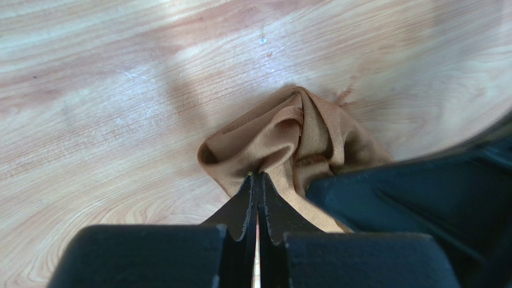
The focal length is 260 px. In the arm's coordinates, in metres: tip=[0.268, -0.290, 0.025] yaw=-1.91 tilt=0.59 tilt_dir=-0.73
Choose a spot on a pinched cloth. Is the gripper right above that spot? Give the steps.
Pinched cloth: at (288, 135)
Where the gripper would land: (252, 169)
Offset right in the picture ~ 0.018 m
Offset up in the picture ~ 0.025 m
Picture right, in the arm's axes = (cos(yaw), sin(yaw)) = (cos(-1.91), sin(-1.91)) = (-0.333, -0.943)
Picture up, in the arm's axes = (-sin(yaw), cos(yaw)) = (0.943, -0.333)
Move = offset right * picture right + offset up * picture up = 0.018 * (-0.333, -0.943) + 0.025 * (0.943, -0.333) = (0.018, -0.025) m
New position = tip + move = (0.268, -0.290) + (0.018, -0.025) = (0.286, -0.315) m
Length of the move = sqrt(0.018**2 + (-0.025)**2) = 0.031 m
Lined up (within 0.02 m)? 0.031 >= 0.02, so no
